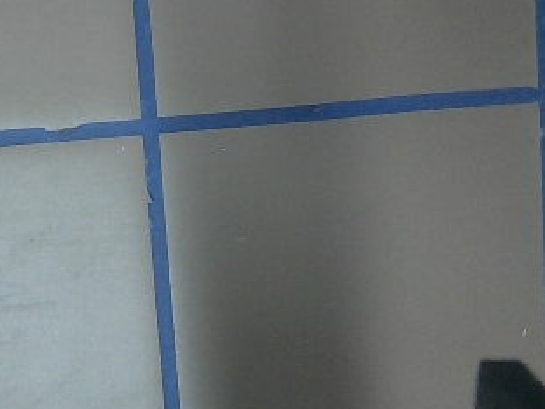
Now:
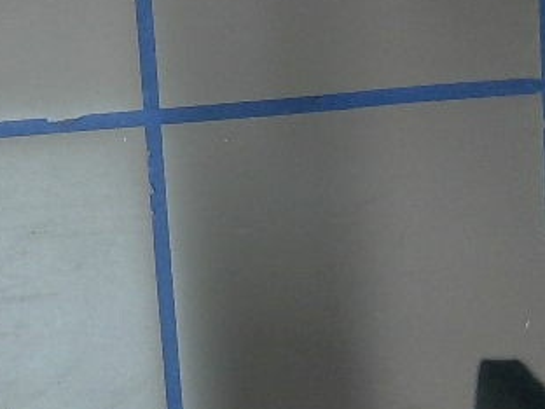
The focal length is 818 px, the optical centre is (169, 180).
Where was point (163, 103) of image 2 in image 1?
[161, 113]
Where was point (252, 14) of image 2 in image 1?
[250, 24]
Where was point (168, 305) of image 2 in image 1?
[166, 313]
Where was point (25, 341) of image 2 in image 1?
[23, 350]
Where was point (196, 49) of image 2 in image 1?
[194, 58]
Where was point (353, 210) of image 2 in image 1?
[351, 219]
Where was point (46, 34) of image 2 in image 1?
[44, 43]
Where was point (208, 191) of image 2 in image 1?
[206, 200]
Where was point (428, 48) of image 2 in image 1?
[426, 57]
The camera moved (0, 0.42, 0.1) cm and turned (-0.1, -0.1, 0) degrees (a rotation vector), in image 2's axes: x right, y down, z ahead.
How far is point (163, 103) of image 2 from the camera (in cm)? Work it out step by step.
Same point in image 1: (161, 113)
Lens distortion: small
With the camera's turn undone = (161, 113) rotated by (0.1, 0.1, 0) degrees = (162, 112)
Parallax in y = 112 - 103 = 9 px, too small to triangulate
Depth by eye ≈ 48.8 cm
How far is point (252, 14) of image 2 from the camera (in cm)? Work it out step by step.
Same point in image 1: (250, 24)
Lens distortion: small
With the camera's turn undone = (250, 24) rotated by (0.1, 0.1, 0) degrees = (251, 22)
Parallax in y = 22 - 14 = 8 px, too small to triangulate
Depth by eye ≈ 48.3 cm
